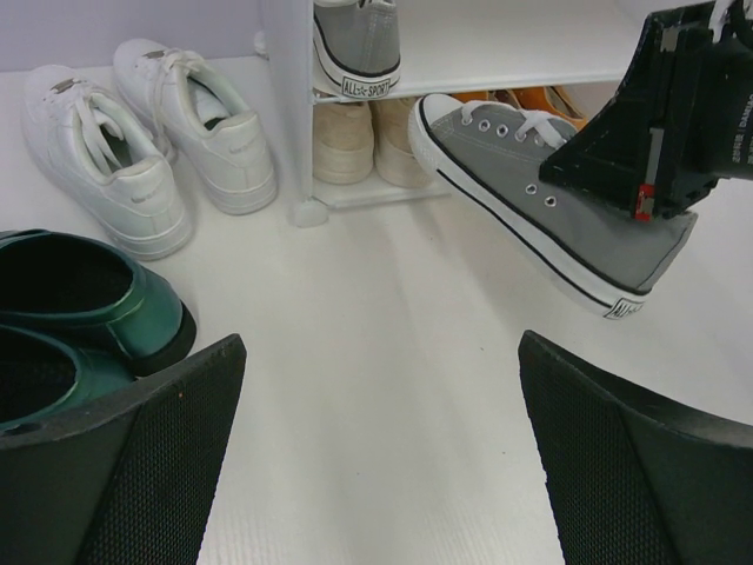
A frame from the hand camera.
Q1. How far ahead, along the approach direction, is the sneaker located at (192, 105) from the gripper fingers?
A1. 35.5 centimeters

Q2. How far ahead, along the approach direction, is the green shoe located at (68, 287) from the gripper fingers?
A2. 15.7 centimeters

Q3. Should you shift left or right to be lined up with the sneaker located at (192, 105)?
A3. left

Q4. Is the gripper currently to the right of the green shoe located at (68, 287), so that it must move left?
A4. yes

